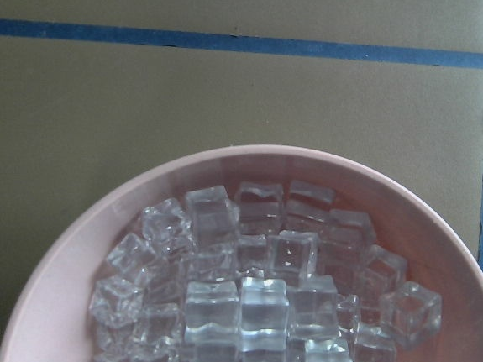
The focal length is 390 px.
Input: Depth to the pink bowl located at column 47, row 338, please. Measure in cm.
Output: 16.6 cm
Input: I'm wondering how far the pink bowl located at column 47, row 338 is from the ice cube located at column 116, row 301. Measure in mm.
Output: 34 mm
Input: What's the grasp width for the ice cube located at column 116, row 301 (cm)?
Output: 2.4 cm
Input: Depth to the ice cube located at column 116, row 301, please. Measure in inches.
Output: 7.6 in
